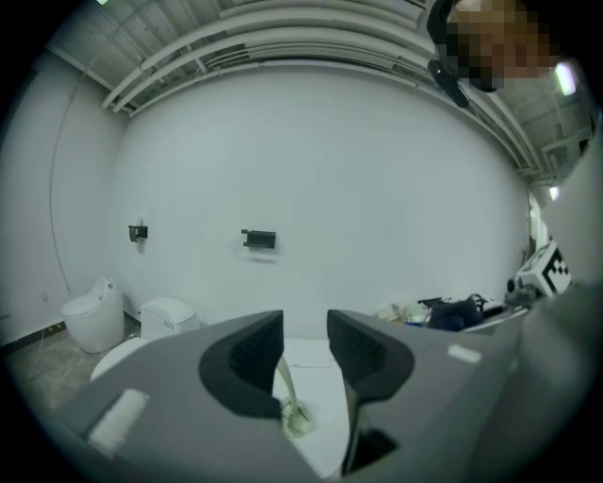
More than 50 cm between the camera and the spot at (x=395, y=241)?
Yes

Tell me if the spot at (x=385, y=152) is nearer to the camera than 40 cm.
No

So how far away from us is the spot at (x=408, y=195) in this picture in centimetres?
Roughly 78.7 cm

does the spot at (x=327, y=367) sit further than 31 cm away from the lens
Yes

Tell me if the spot at (x=248, y=144) is nearer to the camera than 30 cm.
No

